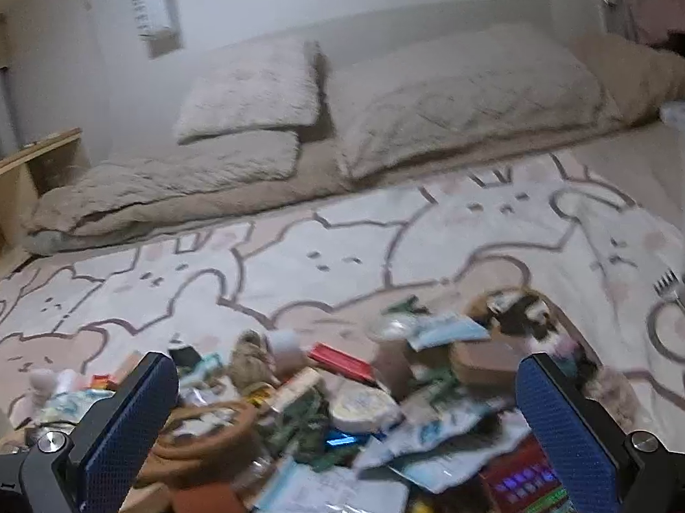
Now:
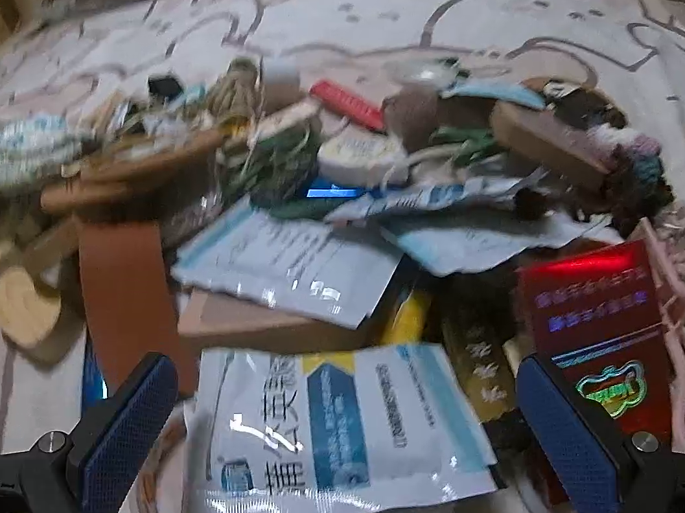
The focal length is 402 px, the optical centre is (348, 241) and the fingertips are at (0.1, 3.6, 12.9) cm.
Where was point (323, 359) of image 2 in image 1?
out of view
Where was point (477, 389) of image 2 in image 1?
out of view
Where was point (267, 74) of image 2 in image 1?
[274, 349]
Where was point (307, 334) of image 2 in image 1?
out of view
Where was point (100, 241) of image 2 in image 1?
[190, 501]
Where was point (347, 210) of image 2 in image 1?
[365, 459]
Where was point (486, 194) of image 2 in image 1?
[455, 431]
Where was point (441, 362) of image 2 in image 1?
out of view
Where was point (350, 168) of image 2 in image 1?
[357, 422]
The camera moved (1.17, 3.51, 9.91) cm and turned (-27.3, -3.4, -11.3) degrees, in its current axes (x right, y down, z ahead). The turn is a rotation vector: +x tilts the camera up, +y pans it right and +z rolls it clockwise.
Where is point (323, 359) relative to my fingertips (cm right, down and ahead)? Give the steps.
Match in image 1: out of view, so can't triangulate
Estimated depth ≈ 13.2 cm
Right of the camera = (x − centre x) × depth / focal length = (323 − 348) × 13.2 / 402 = -0.8 cm
Down from the camera = (y − centre y) × depth / focal length = (359 − 241) × 13.2 / 402 = 3.9 cm
Offset = (right, down, depth) − fingertips = (-0.8, 3.9, 13.2) − (0.1, 3.6, 12.9) = (-0.9, 0.3, 0.3) cm
Between the fingers? yes
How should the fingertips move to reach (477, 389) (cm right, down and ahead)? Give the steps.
Match in image 1: out of view, so can't triangulate
Estimated depth ≈ 13.5 cm
Right of the camera ≈ 4.7 cm
Down from the camera ≈ 5.4 cm
Offset = (right, down, depth) − fingertips = (4.7, 5.4, 13.5) − (0.1, 3.6, 12.9) = (4.6, 1.8, 0.6) cm
Between the fingers? no
